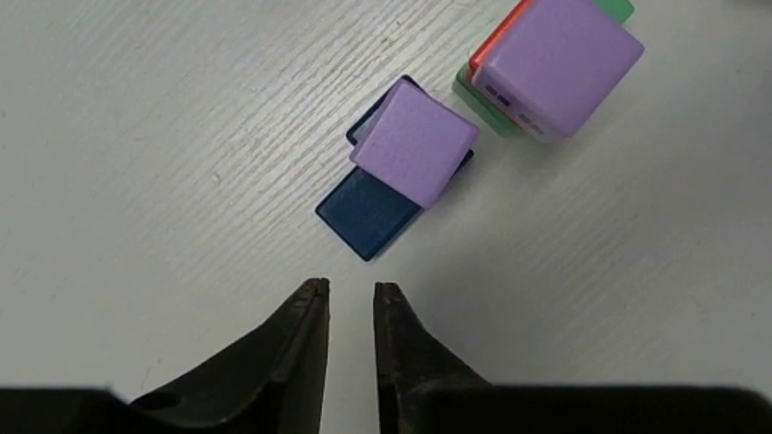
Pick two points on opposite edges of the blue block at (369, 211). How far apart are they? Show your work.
Real size: about 2.9 cm
Endpoints: (341, 183), (394, 237)
Size in the image = sqrt((394 - 341)^2 + (237 - 183)^2) = 76 px
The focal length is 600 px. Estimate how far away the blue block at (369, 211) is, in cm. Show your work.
Depth = focal length * real size / size in the image = 600 * 2.9 / 76 = 22.9 cm
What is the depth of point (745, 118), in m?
0.231
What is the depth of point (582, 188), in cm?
23.8
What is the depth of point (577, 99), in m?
0.149
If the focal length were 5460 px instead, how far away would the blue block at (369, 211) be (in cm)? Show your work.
Depth = focal length * real size / size in the image = 5460 * 2.9 / 76 = 208.3 cm
